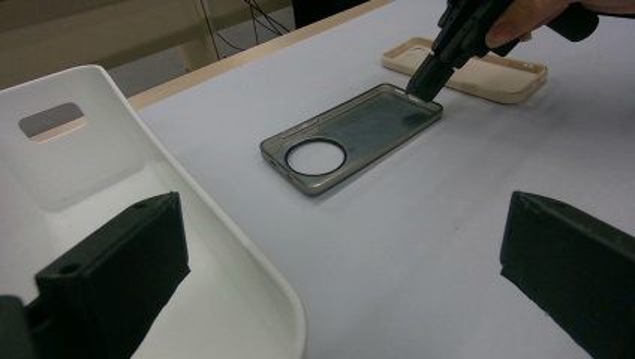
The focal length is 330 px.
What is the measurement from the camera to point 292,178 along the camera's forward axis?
0.271 meters

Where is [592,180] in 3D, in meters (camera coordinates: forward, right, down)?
(0.243, 0.207, 0.000)

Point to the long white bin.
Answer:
[225,240]

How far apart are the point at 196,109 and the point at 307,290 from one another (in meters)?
0.266

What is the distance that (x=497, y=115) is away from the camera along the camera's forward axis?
1.019 feet

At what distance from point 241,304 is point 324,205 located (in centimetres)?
9.1

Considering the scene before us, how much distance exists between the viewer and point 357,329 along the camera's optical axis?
0.583 ft

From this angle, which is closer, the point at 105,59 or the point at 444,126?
the point at 444,126

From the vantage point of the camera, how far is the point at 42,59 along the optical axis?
4.142ft

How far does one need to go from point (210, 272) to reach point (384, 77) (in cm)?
29.6

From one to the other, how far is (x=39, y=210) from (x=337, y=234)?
9.68 inches

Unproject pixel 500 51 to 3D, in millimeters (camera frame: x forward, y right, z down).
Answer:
(256, 146, -102)

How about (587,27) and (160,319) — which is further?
(587,27)

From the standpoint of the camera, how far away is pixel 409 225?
0.227 meters

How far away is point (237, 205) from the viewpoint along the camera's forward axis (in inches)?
10.07

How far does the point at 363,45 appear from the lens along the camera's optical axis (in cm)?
46.1

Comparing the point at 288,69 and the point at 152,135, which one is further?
the point at 288,69

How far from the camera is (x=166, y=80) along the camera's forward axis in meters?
2.054

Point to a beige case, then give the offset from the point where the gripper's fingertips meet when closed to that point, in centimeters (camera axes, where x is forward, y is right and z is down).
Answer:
[485, 74], offset (24.9, 18.0, -12.6)
